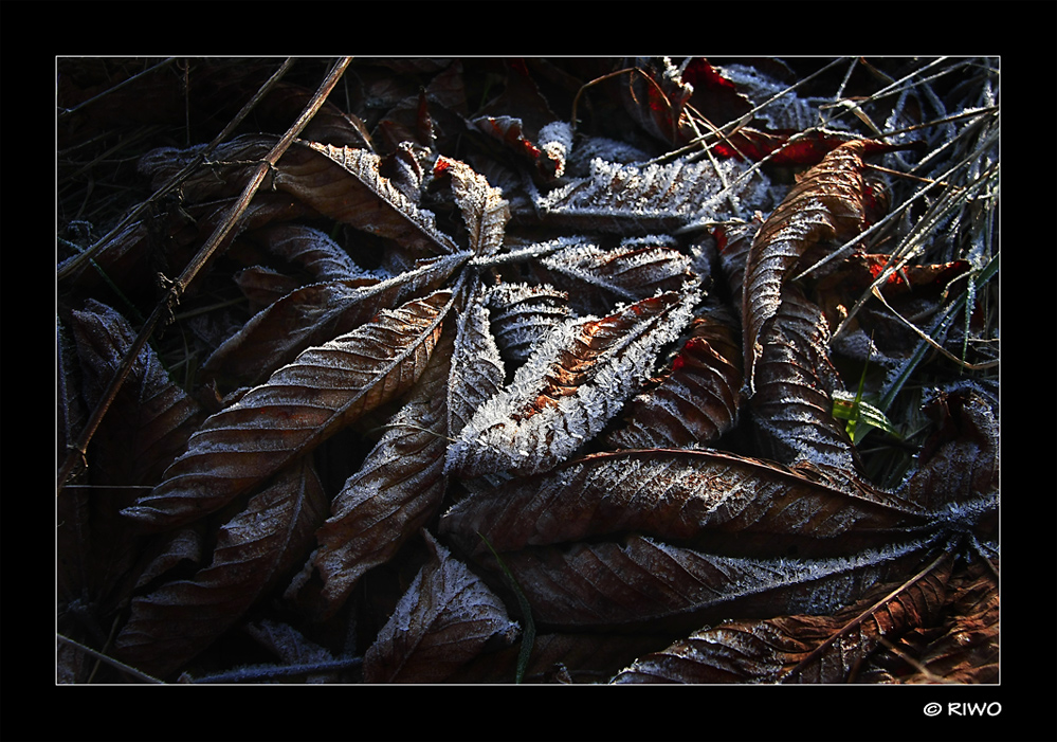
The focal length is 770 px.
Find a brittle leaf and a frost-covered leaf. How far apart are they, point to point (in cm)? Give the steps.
Brittle leaf: pixel (297, 412), depth ≈ 28.1 cm
Frost-covered leaf: pixel (677, 504), depth ≈ 27.1 cm
Gap across the image ≈ 14.1 cm
Depth gap = 28.1 - 27.1 = 1.0 cm
Distance = √(gap across the image² + depth gap²) = √(14.1² + 1.0²) = 14.1 cm
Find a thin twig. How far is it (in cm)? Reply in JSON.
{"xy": [195, 267], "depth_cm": 31.0}
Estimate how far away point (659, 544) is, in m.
0.273
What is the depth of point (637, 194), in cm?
33.8
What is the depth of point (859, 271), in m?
0.331
